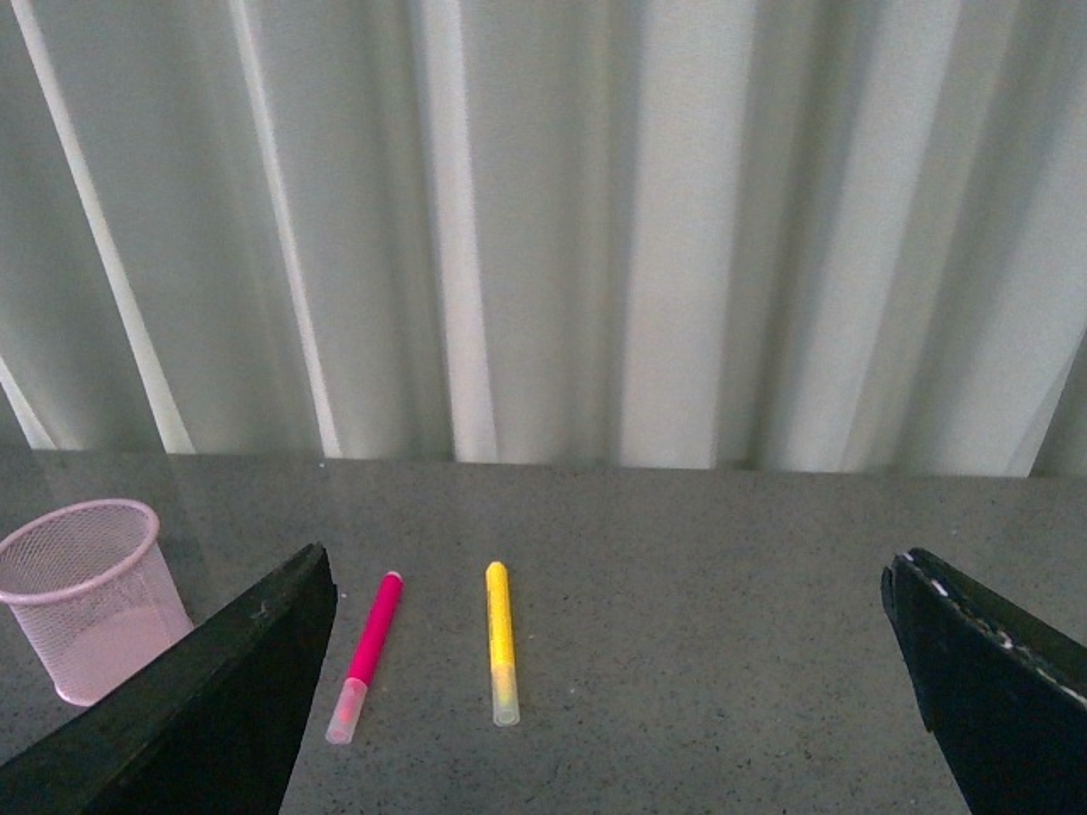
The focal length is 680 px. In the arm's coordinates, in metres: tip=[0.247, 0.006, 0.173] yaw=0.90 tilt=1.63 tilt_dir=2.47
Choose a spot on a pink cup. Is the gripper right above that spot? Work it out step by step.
Pink cup: pixel (77, 601)
Spot straight below the gripper: below the picture
Offset right in the picture ≈ -0.275 m
Offset up in the picture ≈ 0.205 m
Picture right, in the arm's axes = (cos(yaw), sin(yaw)) = (cos(0.90), sin(0.90)) = (0.622, 0.783)
Picture up, in the arm's axes = (-sin(yaw), cos(yaw)) = (-0.783, 0.622)
Move = offset right · picture right + offset up · picture up = -0.275 · (0.622, 0.783) + 0.205 · (-0.783, 0.622) = (-0.332, -0.088) m
Target = tip + move = (0.247, 0.006) + (-0.332, -0.088) = (-0.085, -0.082) m
Length of the move = √((-0.332)² + (-0.088)²) = 0.343 m
Lined up (within 0.02 m)? 0.343 ≥ 0.02, so no
